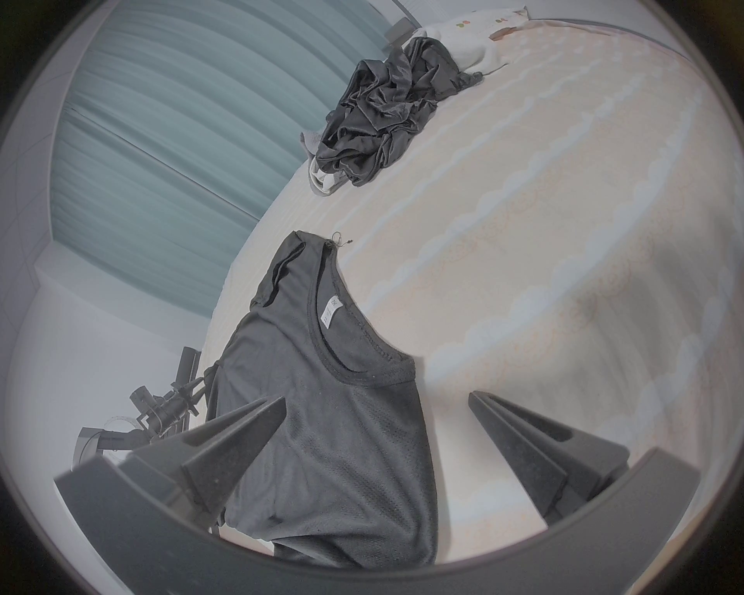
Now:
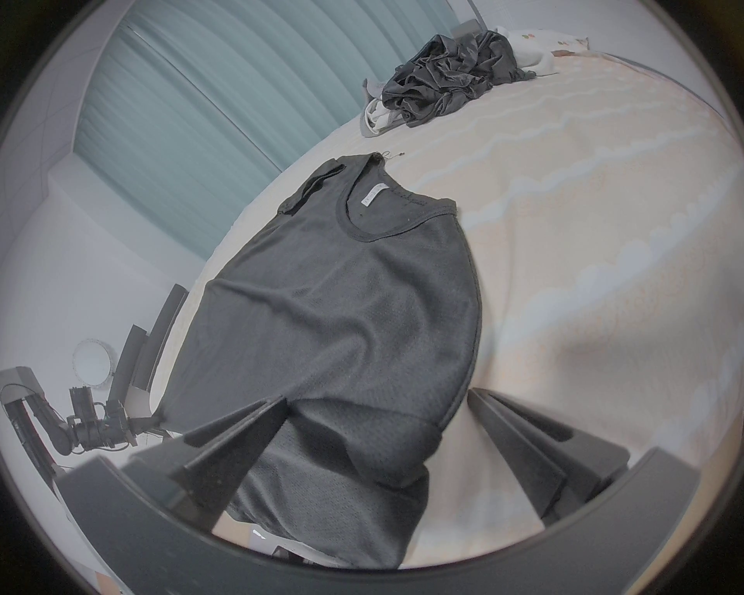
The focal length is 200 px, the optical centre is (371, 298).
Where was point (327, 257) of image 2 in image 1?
[306, 386]
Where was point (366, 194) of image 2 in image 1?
[324, 308]
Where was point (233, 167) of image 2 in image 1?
[210, 226]
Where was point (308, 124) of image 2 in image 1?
[269, 167]
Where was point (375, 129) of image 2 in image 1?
[325, 189]
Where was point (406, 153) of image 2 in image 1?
[354, 242]
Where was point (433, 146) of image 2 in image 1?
[379, 230]
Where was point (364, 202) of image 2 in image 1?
[324, 321]
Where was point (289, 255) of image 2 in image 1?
[276, 367]
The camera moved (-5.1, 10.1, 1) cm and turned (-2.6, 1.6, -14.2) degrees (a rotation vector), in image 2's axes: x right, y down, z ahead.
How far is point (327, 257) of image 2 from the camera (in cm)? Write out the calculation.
Match in image 1: (306, 386)
Lens distortion: too large to triangulate
Depth by eye ≈ 18.3 cm
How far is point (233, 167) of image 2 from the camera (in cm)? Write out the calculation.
Match in image 1: (210, 226)
Lens distortion: too large to triangulate
Depth by eye ≈ 130.2 cm
